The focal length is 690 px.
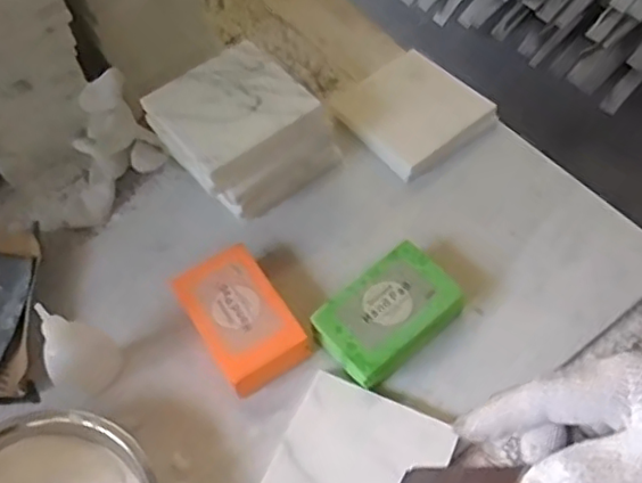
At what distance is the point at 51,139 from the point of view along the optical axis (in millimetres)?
598

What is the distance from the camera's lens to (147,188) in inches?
23.33

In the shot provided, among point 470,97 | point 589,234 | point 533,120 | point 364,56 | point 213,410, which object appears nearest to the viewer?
point 213,410

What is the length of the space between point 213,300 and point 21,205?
9.20 inches

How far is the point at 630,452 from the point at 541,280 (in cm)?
19.9

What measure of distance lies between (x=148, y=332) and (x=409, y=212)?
0.720 feet

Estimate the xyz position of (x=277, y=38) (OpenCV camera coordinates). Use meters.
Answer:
(-0.044, -0.203, 0.687)

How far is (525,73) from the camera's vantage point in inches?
70.09

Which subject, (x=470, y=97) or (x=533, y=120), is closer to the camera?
(x=470, y=97)

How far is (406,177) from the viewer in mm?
558

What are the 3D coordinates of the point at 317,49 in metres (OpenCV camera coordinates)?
(-0.004, -0.190, 0.680)

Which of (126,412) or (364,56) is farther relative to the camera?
(364,56)

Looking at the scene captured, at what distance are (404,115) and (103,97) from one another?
0.813ft

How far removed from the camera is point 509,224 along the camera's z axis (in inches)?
20.75

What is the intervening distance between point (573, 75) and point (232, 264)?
136.2 centimetres

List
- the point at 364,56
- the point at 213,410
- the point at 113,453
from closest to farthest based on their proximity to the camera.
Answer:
the point at 113,453, the point at 213,410, the point at 364,56

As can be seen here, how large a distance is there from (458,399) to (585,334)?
104 millimetres

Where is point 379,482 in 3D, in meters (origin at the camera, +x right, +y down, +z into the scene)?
(0.036, 0.147, 0.421)

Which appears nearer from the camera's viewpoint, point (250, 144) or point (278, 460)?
point (278, 460)

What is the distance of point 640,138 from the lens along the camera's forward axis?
73.31 inches

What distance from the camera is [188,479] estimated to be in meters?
0.441

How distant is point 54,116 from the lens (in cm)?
58.8

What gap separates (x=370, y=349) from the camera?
0.451m
